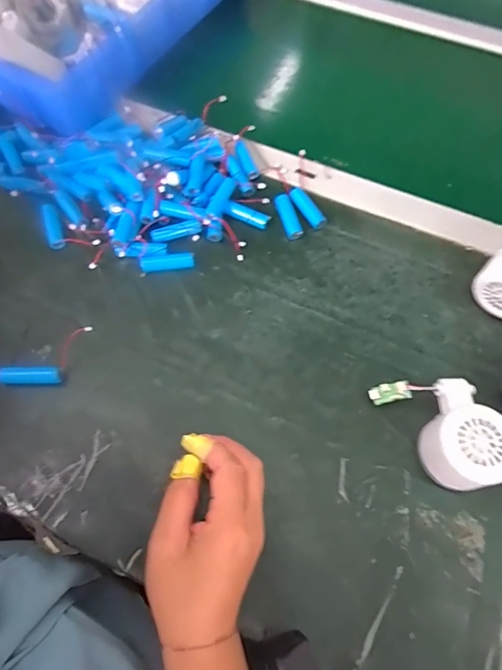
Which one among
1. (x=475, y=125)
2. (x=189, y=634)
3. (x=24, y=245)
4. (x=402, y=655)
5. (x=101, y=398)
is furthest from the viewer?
(x=475, y=125)

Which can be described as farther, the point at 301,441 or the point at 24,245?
the point at 24,245

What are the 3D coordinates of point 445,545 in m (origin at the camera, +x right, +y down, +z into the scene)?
(0.151, 0.163, 0.337)

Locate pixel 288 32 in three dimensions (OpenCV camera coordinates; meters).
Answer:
(0.056, -0.454, 0.652)

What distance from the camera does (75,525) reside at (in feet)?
1.106

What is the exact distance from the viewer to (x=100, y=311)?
42.1 centimetres

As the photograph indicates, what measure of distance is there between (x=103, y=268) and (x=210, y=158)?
0.546 feet

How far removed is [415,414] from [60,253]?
37.4 centimetres

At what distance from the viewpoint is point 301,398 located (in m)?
0.384

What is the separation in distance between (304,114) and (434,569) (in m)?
0.713

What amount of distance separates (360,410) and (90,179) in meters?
0.364

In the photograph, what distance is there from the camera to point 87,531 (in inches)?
13.19

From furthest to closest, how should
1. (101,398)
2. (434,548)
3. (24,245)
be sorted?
(24,245), (101,398), (434,548)

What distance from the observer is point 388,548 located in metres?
0.335

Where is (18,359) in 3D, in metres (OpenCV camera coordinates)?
(-0.212, 0.022, 0.395)

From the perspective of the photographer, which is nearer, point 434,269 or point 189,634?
point 189,634

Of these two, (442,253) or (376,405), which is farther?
(442,253)

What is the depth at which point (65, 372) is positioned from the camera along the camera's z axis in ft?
1.266

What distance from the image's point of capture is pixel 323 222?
460mm

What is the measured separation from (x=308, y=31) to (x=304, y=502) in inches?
26.02

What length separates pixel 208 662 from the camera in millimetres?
261

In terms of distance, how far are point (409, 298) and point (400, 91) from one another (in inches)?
18.23

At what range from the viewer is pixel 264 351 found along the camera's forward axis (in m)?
0.403
